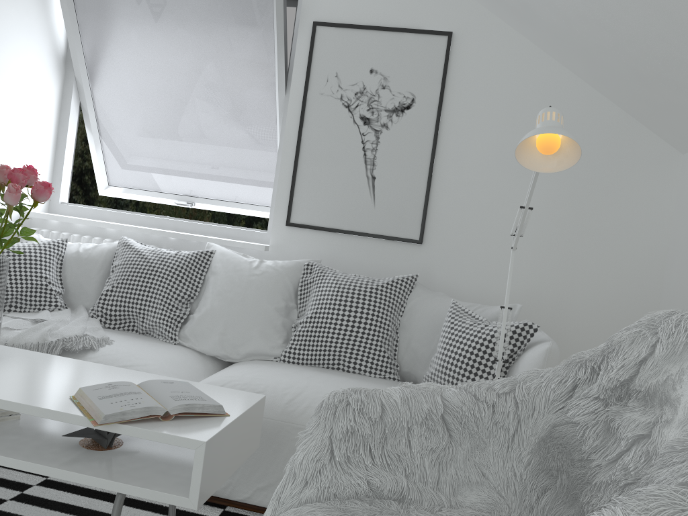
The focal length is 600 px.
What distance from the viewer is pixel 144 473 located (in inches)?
57.6

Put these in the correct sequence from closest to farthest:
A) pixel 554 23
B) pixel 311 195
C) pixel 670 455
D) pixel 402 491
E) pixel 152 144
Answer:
pixel 670 455 → pixel 402 491 → pixel 554 23 → pixel 311 195 → pixel 152 144

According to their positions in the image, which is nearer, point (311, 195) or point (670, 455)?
point (670, 455)

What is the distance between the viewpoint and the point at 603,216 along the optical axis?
2871 mm

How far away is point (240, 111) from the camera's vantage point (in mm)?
3424

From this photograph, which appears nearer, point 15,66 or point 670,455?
point 670,455

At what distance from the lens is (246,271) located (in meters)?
2.72

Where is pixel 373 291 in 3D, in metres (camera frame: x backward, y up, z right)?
(-2.57, -0.14, 0.13)

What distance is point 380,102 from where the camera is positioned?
304cm

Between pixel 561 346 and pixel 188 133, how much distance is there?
241cm

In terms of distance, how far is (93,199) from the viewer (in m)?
8.13

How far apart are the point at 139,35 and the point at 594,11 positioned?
2369 mm

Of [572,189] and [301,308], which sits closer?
[301,308]

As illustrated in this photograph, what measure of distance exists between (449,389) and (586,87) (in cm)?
207

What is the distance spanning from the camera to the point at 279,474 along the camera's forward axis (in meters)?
2.04

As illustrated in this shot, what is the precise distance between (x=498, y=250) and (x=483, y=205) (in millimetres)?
239

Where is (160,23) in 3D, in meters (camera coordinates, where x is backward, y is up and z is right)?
(-3.26, 1.29, -1.00)

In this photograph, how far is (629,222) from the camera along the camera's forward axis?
285cm

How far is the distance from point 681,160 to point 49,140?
3378 mm

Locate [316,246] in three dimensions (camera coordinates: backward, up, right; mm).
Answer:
(-3119, 62, -142)

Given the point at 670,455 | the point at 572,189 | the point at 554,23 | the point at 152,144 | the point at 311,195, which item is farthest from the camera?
the point at 152,144

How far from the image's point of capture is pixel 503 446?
133cm

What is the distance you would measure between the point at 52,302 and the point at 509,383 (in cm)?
215
